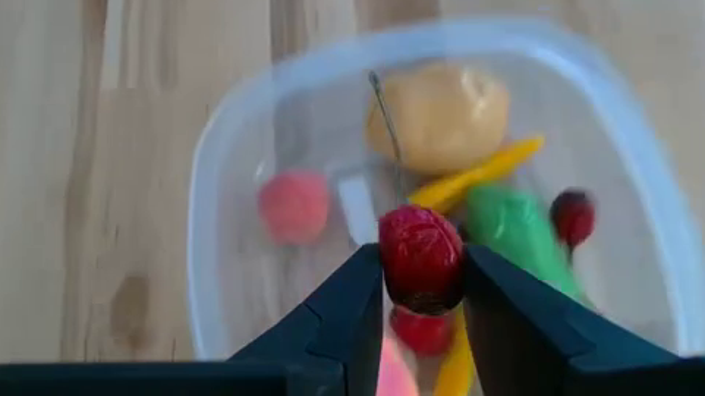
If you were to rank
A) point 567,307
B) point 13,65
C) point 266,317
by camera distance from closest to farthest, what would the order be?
point 567,307, point 266,317, point 13,65

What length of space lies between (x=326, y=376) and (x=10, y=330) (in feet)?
0.776

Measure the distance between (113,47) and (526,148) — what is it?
22.7cm

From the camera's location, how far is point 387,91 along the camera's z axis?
195mm

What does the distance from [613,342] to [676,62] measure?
23.8 cm

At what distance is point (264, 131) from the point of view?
0.798 ft

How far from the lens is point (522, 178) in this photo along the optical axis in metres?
0.222

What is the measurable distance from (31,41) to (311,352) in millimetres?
296

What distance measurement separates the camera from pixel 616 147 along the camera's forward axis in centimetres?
22.2

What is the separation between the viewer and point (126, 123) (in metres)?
0.251

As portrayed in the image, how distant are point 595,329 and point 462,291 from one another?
0.040 m

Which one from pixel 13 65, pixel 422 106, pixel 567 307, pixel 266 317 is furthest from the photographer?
pixel 13 65

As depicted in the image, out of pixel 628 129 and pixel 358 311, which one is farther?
pixel 628 129

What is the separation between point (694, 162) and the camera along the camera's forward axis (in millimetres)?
219

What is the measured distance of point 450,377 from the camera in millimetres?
175

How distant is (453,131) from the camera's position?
19.1 cm

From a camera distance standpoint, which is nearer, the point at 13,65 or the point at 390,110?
the point at 390,110

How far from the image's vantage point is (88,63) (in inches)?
10.40

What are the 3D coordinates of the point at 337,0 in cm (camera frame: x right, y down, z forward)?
(-0.8, -11.1, 26.2)

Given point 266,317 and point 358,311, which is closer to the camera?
point 358,311

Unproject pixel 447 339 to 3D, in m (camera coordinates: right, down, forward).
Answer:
(0.036, 0.053, 0.178)

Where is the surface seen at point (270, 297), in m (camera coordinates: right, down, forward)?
(-0.037, 0.045, 0.219)

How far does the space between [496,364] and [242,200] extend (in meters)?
0.173
